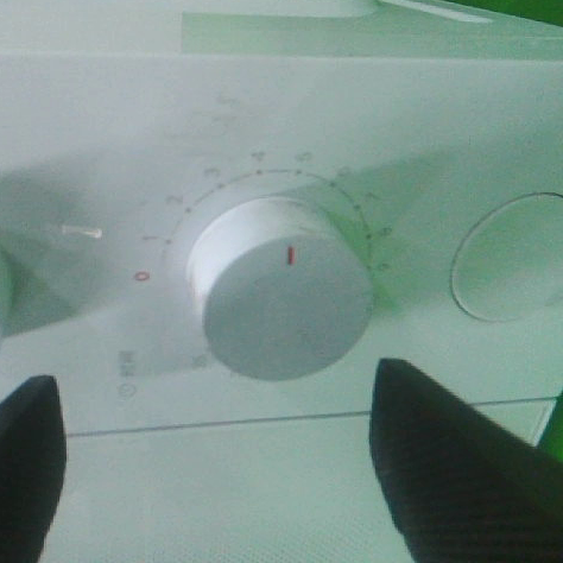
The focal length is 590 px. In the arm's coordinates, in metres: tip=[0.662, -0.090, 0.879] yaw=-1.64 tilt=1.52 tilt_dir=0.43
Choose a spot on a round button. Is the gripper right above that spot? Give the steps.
Round button: pixel (517, 255)
Going straight down, the gripper lands at: (203, 409)
Offset right in the picture ≈ 0.017 m
Offset up in the picture ≈ 0.034 m
Picture right, in the arm's axes = (cos(yaw), sin(yaw)) = (cos(-1.64), sin(-1.64)) = (-0.069, -0.998)
Picture up, in the arm's axes = (-sin(yaw), cos(yaw)) = (0.998, -0.069)
Move = offset right × picture right + offset up × picture up = 0.017 × (-0.069, -0.998) + 0.034 × (0.998, -0.069) = (0.033, -0.019) m
New position = tip + move = (0.662, -0.090) + (0.033, -0.019) = (0.695, -0.109) m
Distance to move = √(0.033² + (-0.019)²) = 0.038 m
Lined up (within 0.02 m)? 0.038 ≥ 0.02, so no
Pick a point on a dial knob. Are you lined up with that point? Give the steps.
Dial knob: pixel (279, 289)
Going straight down, the gripper lands at: (203, 409)
Offset right in the picture ≈ 0.019 m
Offset up in the picture ≈ 0.017 m
Picture right, in the arm's axes = (cos(yaw), sin(yaw)) = (cos(-1.64), sin(-1.64)) = (-0.069, -0.998)
Picture up, in the arm's axes = (-sin(yaw), cos(yaw)) = (0.998, -0.069)
Move = offset right × picture right + offset up × picture up = 0.019 × (-0.069, -0.998) + 0.017 × (0.998, -0.069) = (0.016, -0.020) m
New position = tip + move = (0.662, -0.090) + (0.016, -0.020) = (0.678, -0.110) m
Distance to move = √(0.016² + (-0.020)²) = 0.026 m
Lined up (within 0.02 m)? 0.026 ≥ 0.02, so no
